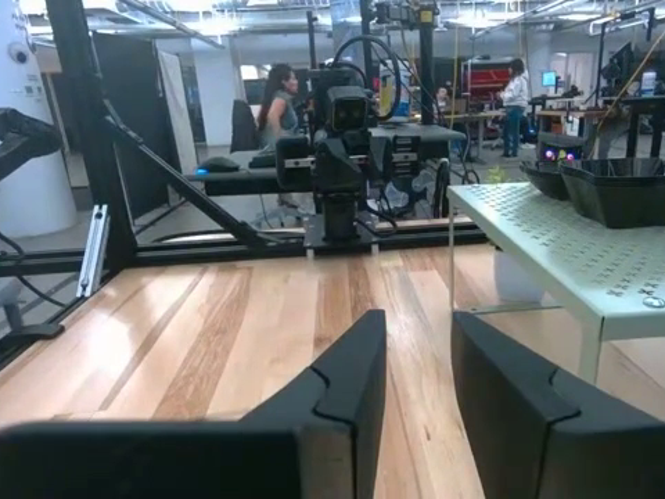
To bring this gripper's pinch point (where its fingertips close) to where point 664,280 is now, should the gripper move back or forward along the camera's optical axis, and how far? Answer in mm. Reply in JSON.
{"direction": "forward", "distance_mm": 107}

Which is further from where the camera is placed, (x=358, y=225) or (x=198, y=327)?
(x=358, y=225)

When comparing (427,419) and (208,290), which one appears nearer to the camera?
(427,419)

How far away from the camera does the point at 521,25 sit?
11.649ft

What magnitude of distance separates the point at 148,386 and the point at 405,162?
389mm

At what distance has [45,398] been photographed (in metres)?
0.435

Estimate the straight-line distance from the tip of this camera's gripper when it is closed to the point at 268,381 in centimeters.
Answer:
34.7

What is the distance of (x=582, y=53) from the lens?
11.672ft

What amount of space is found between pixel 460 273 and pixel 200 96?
342.6 centimetres

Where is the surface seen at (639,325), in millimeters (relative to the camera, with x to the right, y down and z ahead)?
(133, 33, 181)

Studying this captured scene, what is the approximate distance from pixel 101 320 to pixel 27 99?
2753 millimetres

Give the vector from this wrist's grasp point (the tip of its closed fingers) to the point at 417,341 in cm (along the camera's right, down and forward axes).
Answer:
(7.0, 7.8, 36.4)

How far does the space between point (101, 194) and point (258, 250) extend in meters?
0.255

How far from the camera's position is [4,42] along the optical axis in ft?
8.620

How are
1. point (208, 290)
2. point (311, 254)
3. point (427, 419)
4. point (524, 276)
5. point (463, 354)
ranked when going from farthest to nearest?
point (311, 254)
point (208, 290)
point (524, 276)
point (427, 419)
point (463, 354)

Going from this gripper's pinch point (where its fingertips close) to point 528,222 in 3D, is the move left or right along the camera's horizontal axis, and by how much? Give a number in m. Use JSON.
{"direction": "right", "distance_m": 0.130}

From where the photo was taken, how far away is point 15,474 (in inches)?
1.53

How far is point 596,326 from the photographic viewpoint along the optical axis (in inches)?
7.30

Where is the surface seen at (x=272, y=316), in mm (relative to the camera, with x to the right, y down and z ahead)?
(-72, 82, 557)

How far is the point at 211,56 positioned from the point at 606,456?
387.2cm

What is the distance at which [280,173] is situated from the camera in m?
0.573

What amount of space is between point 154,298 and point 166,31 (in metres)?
3.520

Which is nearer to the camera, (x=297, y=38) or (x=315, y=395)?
(x=315, y=395)

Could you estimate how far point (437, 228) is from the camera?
812mm

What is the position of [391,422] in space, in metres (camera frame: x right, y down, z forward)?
(0.048, 0.139, 0.356)

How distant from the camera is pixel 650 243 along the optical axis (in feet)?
0.883

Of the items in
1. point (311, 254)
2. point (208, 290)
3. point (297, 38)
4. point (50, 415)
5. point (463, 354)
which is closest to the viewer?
point (463, 354)
